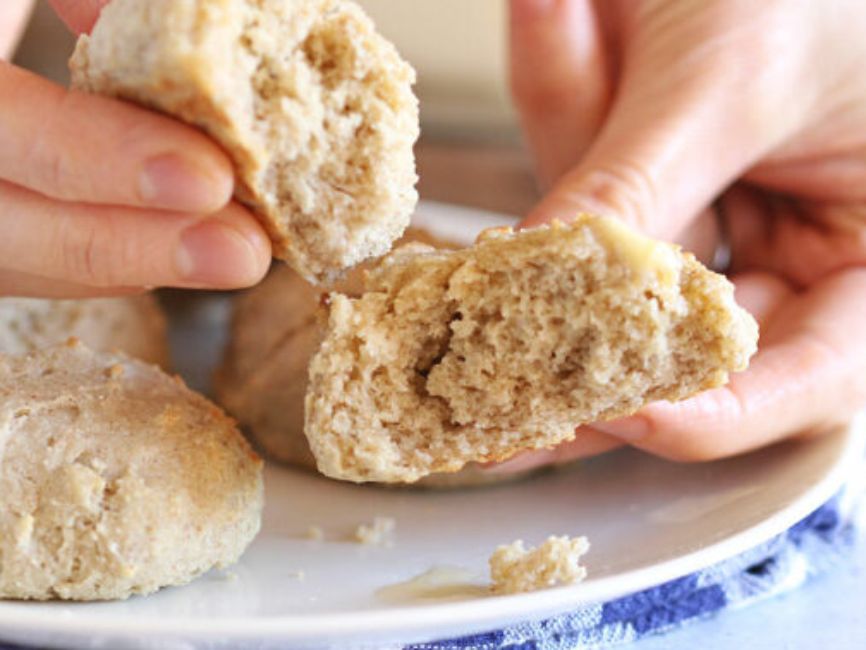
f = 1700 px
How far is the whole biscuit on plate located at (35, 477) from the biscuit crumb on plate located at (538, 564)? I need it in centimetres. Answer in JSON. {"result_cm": 7.7}
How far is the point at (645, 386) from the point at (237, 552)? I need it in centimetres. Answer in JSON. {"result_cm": 6.9}
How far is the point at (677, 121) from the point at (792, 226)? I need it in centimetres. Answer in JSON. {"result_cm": 6.5}
